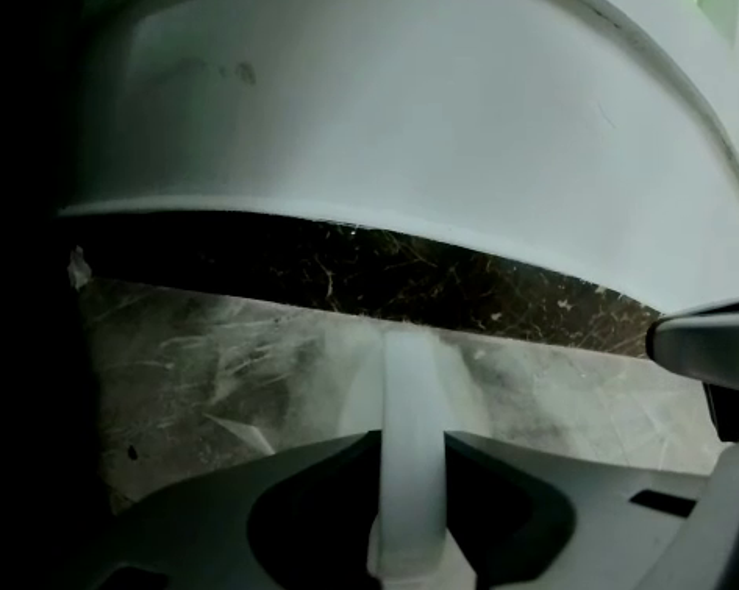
1. Along the viewing direction, how far away is the point at (378, 345)?
approx. 217mm
2. Distance from camera to the point at (575, 341): does it exceed 130mm?
yes
3. Depth check: which is nearer the camera, the point at (521, 175) or the point at (513, 252)?
the point at (521, 175)
4. Along the viewing direction, how far away is the point at (361, 197)?
approx. 188mm
5. Quick sanity check: the point at (258, 431) more than 60mm out from the camera?
yes
6. Distance of the point at (513, 252) relative to the point at (258, 431)?
approx. 251mm
7. Tell me the distance from the viewpoint to the point at (250, 133).
approx. 168mm
